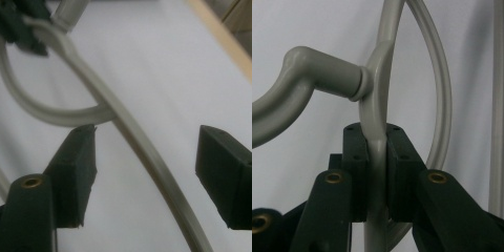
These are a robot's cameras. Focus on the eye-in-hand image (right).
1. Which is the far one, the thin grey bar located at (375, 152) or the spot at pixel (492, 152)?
the spot at pixel (492, 152)
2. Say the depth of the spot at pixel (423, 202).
6.8 centimetres
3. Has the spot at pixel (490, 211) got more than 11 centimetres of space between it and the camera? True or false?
true
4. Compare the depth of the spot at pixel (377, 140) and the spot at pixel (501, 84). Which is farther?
the spot at pixel (501, 84)
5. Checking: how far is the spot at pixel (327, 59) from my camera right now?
7.6 centimetres
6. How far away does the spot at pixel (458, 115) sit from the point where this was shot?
21.9 centimetres
